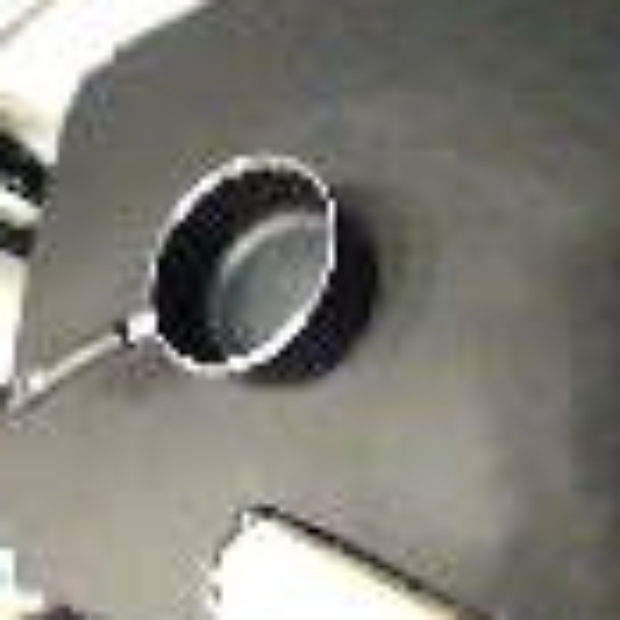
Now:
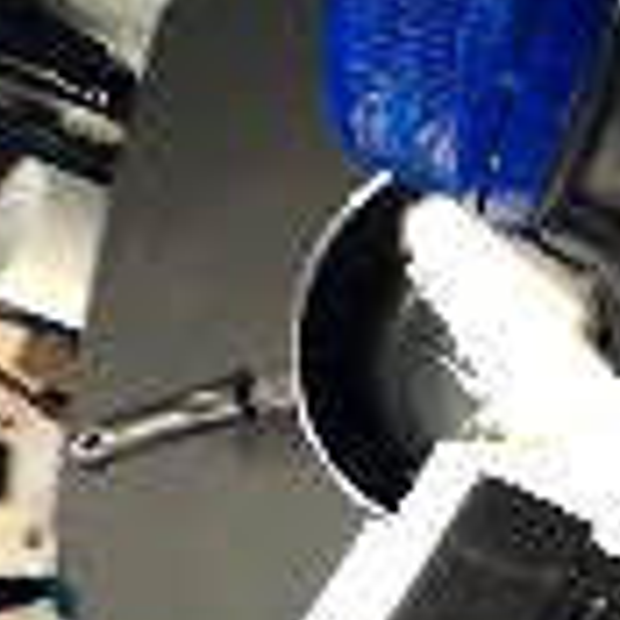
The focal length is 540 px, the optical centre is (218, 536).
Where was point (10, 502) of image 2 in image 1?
out of view
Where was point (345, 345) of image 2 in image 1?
[187, 302]
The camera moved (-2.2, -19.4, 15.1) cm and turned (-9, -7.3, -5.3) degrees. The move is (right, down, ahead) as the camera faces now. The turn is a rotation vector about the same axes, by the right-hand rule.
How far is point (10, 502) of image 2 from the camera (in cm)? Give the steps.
Match in image 1: out of view, so can't triangulate
Estimated depth ≈ 294.6 cm
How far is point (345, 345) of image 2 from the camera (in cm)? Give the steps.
Match in image 1: (187, 302)
Lens distortion: too large to triangulate
Estimated depth ≈ 32.4 cm
